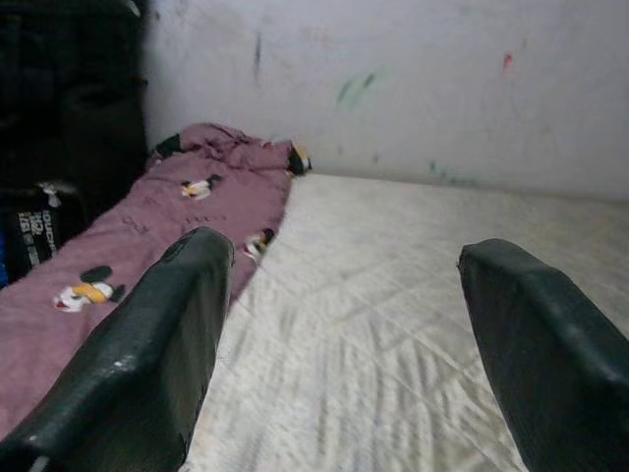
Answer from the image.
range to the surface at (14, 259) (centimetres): 121.2
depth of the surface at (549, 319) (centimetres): 6.6
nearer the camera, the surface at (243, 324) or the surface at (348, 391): surface at (348, 391)
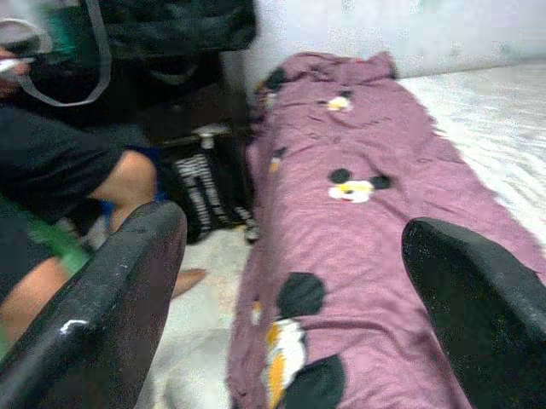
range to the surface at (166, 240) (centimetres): 8.5
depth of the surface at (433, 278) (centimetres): 8.6
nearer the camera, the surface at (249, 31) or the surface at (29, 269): surface at (29, 269)
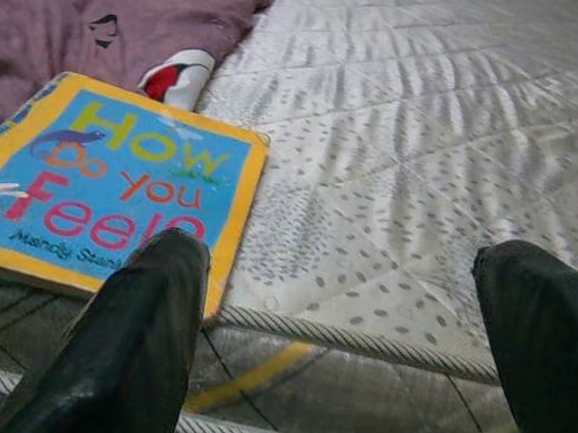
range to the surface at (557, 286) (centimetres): 7.1
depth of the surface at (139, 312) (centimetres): 6.6
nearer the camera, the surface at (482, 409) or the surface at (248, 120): surface at (482, 409)
